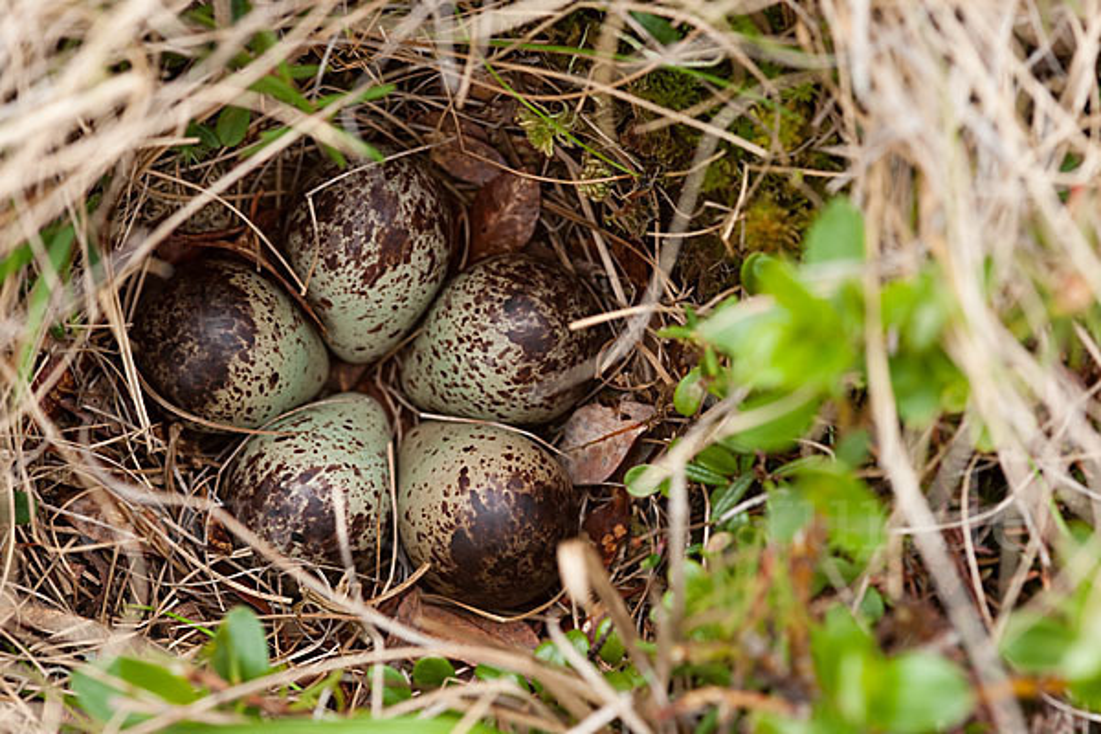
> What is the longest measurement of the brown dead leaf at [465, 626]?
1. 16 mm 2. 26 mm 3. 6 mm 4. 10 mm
2
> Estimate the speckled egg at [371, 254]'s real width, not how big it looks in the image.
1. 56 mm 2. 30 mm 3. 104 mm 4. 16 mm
2
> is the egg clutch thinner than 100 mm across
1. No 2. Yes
2
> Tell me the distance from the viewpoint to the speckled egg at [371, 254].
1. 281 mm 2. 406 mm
1
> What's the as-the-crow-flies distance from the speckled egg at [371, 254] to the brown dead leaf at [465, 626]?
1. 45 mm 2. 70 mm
2
